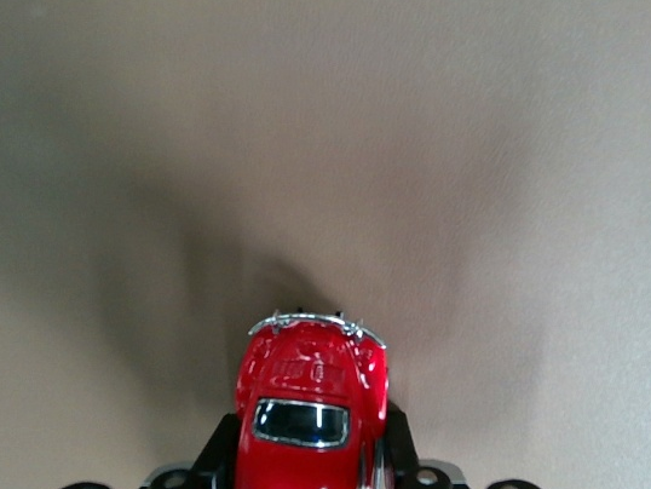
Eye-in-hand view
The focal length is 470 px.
Of the surface at <228, 237> and the toy located at <310, 438>, the one with the larger depth is the surface at <228, 237>.
Comparing the surface at <387, 347> and the surface at <551, 44>, the smaller distance from the camera belongs to the surface at <551, 44>.
Seen from the camera, the surface at <503, 63> lies at a depth of 12.5 centimeters.
The camera is separated from the surface at <220, 73> by 14.1 centimeters.
The z-distance from the camera to the surface at <562, 233> is 13.2 centimeters.
The picture puts the surface at <502, 234> at a depth of 13.6 centimeters.
